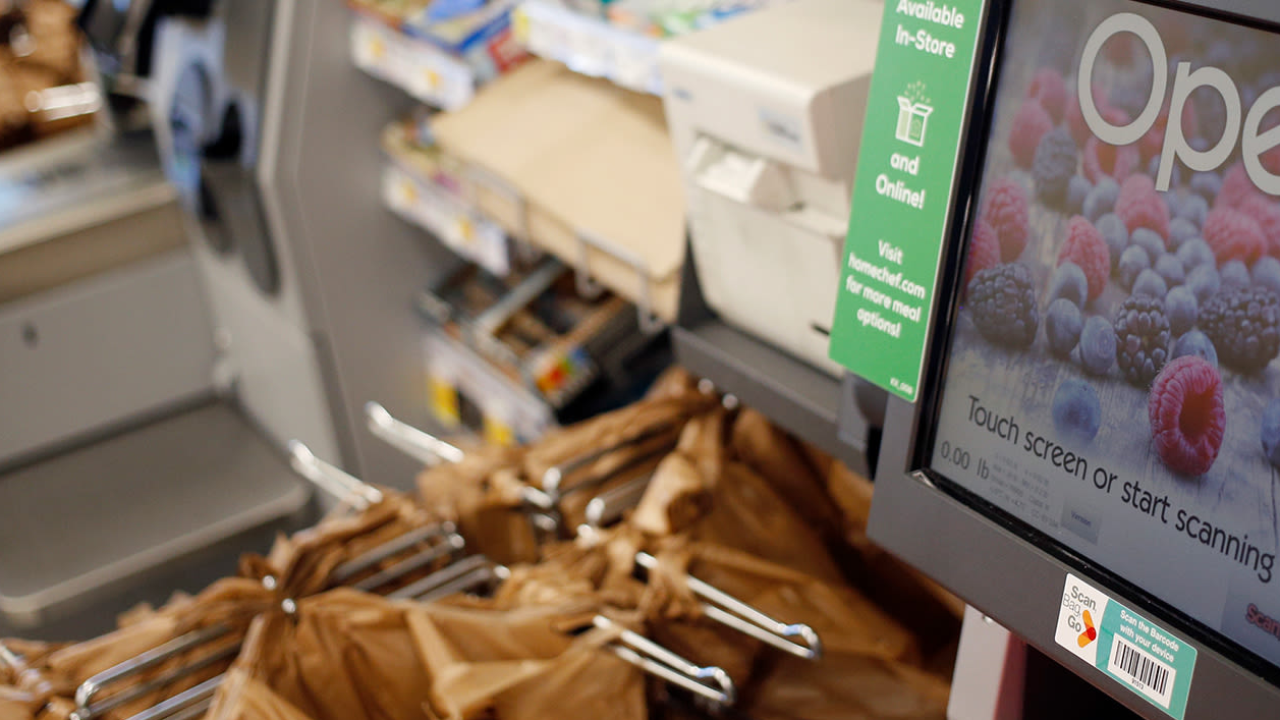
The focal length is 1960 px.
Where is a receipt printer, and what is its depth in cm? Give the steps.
Pixel: (774, 155)
Edge pixels: (763, 339), (786, 2)
Size in pixels = sqrt((786 - 763)^2 + (339 - 2)^2) = 338 px
Actual size: about 18.7 cm
Distance from the camera = focal length * actual size / size in pixels = 1960 * 18.7 / 338 = 108.4 cm
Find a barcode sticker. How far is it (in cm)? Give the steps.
Pixel: (1126, 646)
Edge pixels: (1060, 597), (1186, 693)
Size in pixels = sqrt((1186 - 1060)^2 + (693 - 597)^2) = 158 px
Actual size: about 6.3 cm
Distance from the camera = focal length * actual size / size in pixels = 1960 * 6.3 / 158 = 78.2 cm
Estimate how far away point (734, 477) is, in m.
1.220
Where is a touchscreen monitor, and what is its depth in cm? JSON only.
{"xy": [1232, 321], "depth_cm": 74.9}
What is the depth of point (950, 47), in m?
0.864
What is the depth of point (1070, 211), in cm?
80.4
